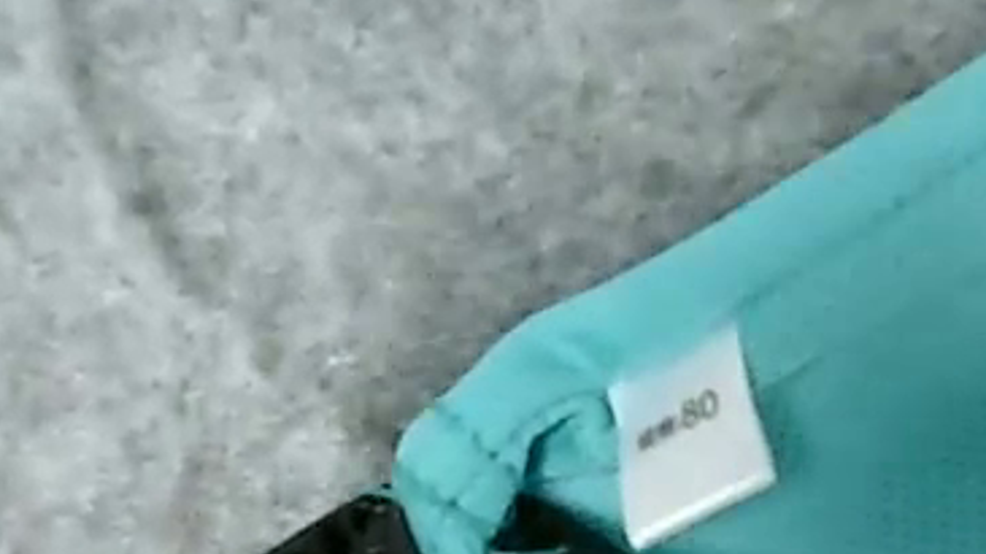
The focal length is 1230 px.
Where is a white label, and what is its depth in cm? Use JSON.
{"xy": [692, 431], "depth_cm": 11.1}
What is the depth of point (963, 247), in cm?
10.8
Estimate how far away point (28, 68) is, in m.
0.099
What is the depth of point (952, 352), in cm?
11.4
